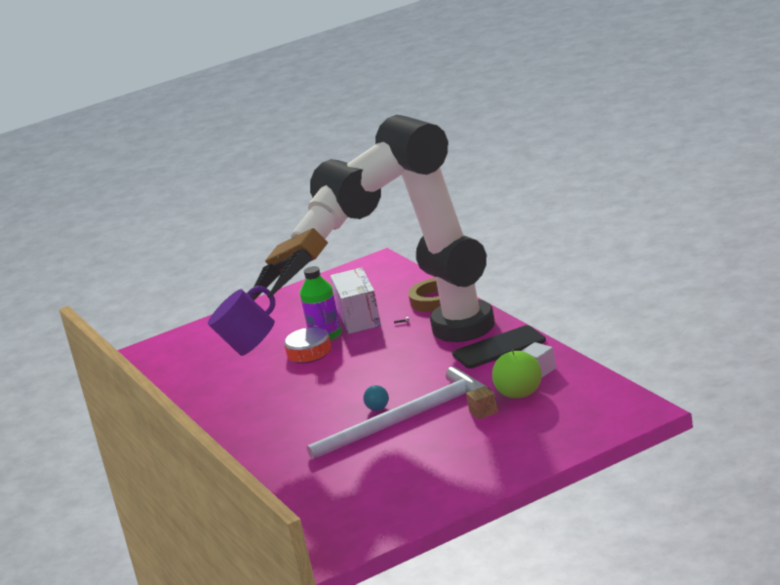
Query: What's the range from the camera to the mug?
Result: 275 centimeters.
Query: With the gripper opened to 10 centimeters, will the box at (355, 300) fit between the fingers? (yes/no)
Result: Yes.
